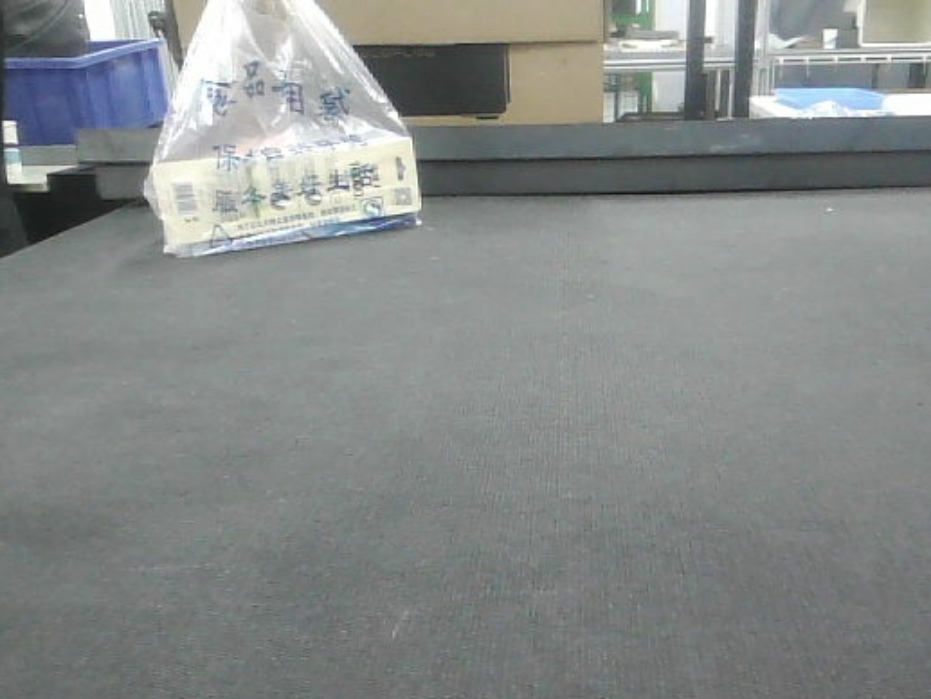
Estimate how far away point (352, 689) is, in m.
0.276
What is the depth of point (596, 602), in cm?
31.6
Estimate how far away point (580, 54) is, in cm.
102.2
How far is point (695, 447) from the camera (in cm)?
43.1
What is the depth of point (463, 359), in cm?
54.9
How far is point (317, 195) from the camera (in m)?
0.839
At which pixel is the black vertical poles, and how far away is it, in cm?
(694, 92), 201.9 cm
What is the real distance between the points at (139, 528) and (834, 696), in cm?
27.9
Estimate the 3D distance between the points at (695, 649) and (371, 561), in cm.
12.9
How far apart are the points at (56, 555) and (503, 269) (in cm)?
45.8
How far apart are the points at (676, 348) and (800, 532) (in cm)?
22.6
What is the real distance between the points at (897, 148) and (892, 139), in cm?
1.2
